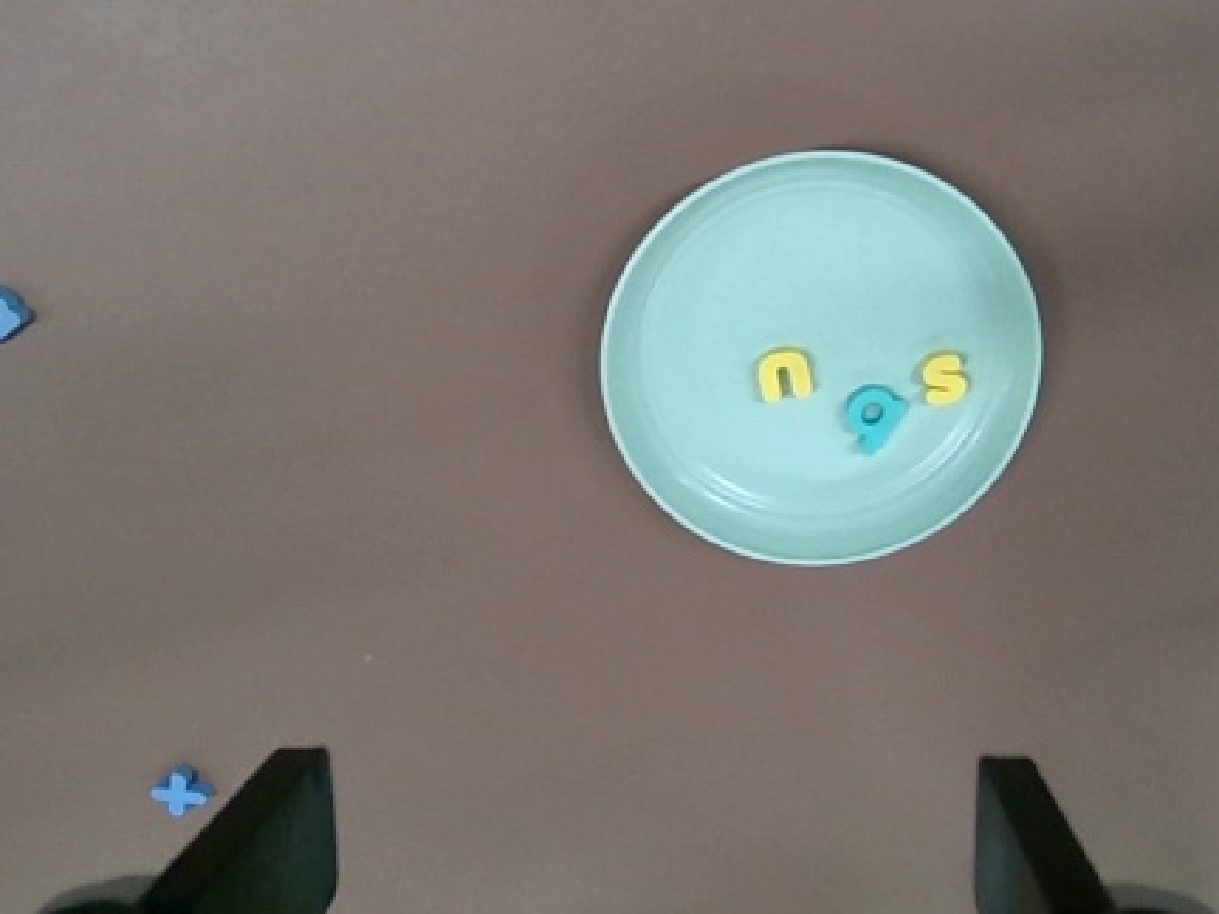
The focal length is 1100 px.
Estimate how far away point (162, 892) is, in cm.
11.4
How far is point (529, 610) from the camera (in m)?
0.56
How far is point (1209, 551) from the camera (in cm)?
55.0
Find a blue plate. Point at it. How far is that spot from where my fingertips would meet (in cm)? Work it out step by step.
Where the fingertips would meet: pixel (665, 779), depth ≈ 16.4 cm
Blue plate: pixel (839, 258), depth ≈ 49.2 cm
Ahead = object depth - fingertip depth = 49.2 - 16.4 = 32.8 cm
Right of the fingertips ≈ 5.6 cm
Down from the fingertips ≈ -11.6 cm
Straight-line distance = sqrt(ahead^2 + right^2 + down^2) = sqrt(32.8^2 + 5.6^2 + (-11.6)^2) = 35.2 cm
